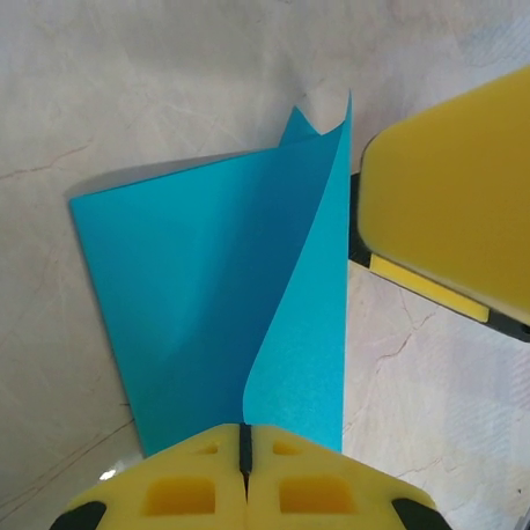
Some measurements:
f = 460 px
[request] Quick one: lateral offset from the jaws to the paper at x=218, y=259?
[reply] 0.6 centimeters left
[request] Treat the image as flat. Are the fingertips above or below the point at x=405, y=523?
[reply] above
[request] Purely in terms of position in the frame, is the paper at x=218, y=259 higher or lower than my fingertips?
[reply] higher
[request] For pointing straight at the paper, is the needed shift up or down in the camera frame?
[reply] up
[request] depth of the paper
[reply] 10.2 centimeters
